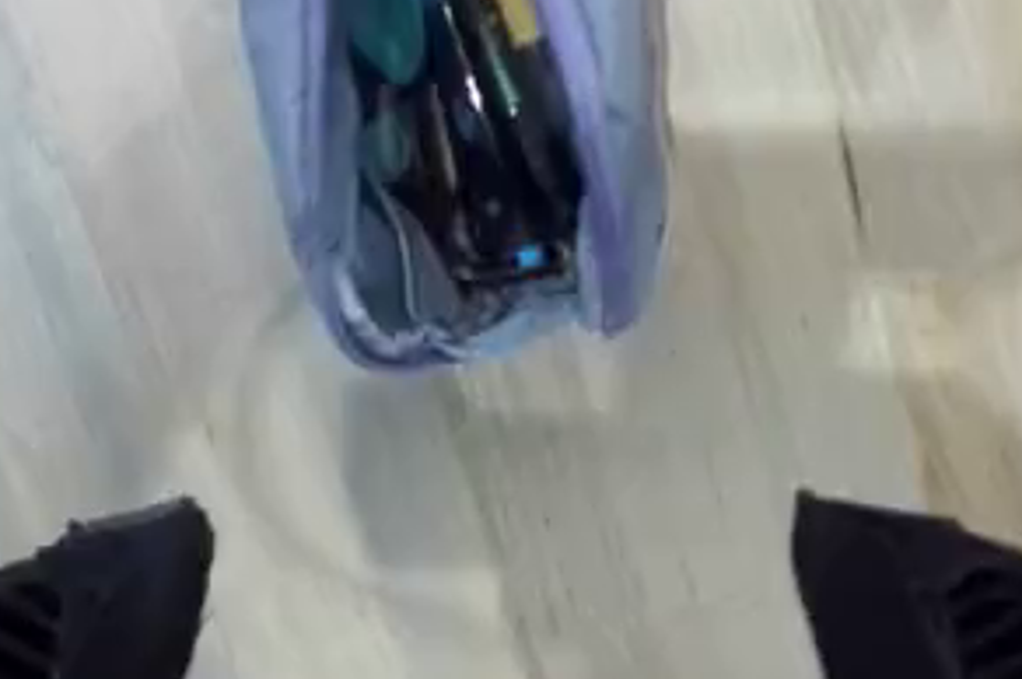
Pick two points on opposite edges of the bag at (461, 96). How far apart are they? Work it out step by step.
Physical span ~ 9.1 cm
Opposite edges: (260, 103), (659, 91)
Span in the image = sqrt((659 - 260)**2 + (103 - 91)**2) = 399 px
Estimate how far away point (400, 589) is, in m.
0.417
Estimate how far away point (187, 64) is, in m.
0.381
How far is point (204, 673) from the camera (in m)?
0.431
